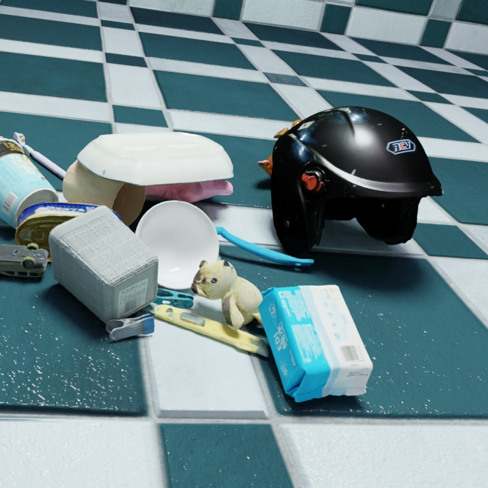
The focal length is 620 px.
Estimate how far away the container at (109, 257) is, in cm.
76.0
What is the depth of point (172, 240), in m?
0.815
